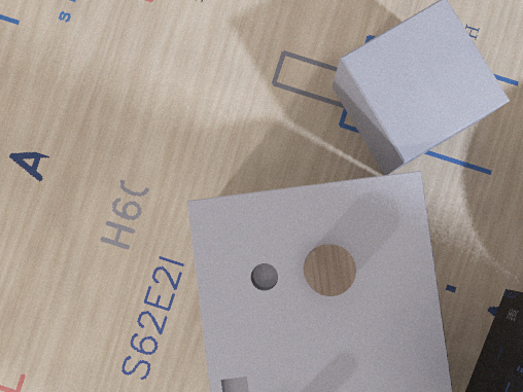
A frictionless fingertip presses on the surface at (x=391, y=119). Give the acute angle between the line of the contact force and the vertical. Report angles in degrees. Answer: 0°
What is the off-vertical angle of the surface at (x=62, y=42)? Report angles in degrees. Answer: 90°
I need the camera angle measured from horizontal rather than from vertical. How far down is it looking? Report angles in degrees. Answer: 85°
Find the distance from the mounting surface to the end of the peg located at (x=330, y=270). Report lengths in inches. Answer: 0.7 in
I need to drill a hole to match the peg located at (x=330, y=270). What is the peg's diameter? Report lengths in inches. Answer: 0.8 in
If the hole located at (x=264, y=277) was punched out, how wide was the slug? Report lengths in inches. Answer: 0.5 in
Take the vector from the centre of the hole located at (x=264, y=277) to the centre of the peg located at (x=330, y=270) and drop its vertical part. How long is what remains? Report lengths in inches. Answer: 1.1 in
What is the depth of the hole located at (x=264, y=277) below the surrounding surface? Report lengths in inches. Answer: 0.8 in
